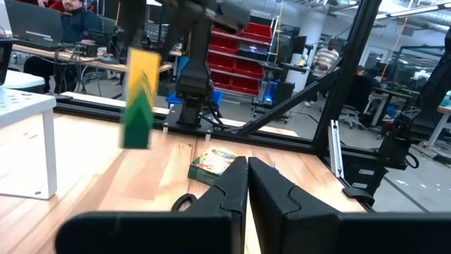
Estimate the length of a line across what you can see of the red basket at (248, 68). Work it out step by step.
Actual size ~ 44.3 cm
Endpoints: (236, 65), (263, 72)
Size in pixels = sqrt((263 - 236)**2 + (72 - 65)**2) = 28 px
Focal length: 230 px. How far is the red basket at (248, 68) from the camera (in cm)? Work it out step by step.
Distance = focal length * actual size / size in pixels = 230 * 44.3 / 28 = 363.9 cm
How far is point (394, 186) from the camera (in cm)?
235.7
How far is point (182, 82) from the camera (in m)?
0.530
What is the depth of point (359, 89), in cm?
356.2
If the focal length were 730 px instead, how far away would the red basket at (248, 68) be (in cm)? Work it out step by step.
Distance = focal length * actual size / size in pixels = 730 * 44.3 / 28 = 1155.0 cm
